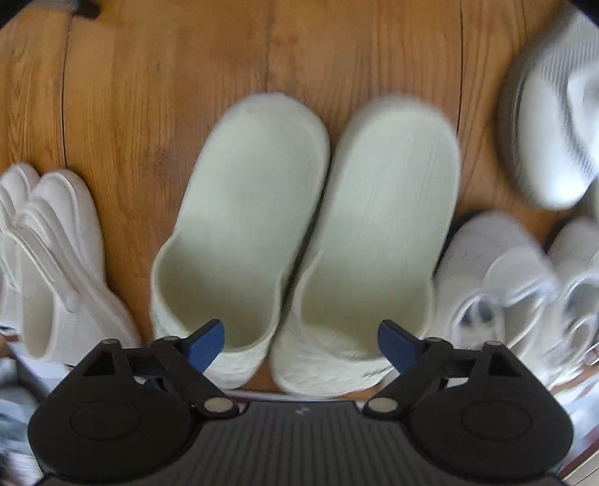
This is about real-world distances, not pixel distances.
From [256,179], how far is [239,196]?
0.051ft

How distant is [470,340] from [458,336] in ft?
0.038

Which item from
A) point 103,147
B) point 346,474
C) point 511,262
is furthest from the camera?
point 103,147

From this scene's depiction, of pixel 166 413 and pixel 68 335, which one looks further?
pixel 68 335

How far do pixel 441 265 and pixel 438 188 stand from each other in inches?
2.48

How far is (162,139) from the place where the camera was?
0.630ft

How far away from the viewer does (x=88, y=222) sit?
190mm

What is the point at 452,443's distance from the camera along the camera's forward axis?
0.124 feet

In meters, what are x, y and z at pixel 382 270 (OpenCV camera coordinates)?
(0.054, 0.011, 0.176)

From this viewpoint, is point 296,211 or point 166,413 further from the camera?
point 296,211

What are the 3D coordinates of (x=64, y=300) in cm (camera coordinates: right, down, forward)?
(-19.3, 3.8, 16.4)

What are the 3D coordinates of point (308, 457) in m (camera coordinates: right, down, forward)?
(0.002, 0.037, 0.040)

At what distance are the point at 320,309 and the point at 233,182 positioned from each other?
0.101 metres

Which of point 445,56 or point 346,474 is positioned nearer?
point 346,474

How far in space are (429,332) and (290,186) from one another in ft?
0.480

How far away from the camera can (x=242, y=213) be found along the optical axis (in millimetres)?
176

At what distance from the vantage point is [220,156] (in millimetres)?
164

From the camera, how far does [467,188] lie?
7.87 inches

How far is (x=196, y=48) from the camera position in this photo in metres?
0.158

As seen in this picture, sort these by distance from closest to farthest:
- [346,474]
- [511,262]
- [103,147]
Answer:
1. [346,474]
2. [511,262]
3. [103,147]

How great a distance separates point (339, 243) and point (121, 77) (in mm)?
229

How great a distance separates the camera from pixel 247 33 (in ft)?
0.504

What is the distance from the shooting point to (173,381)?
6.3cm
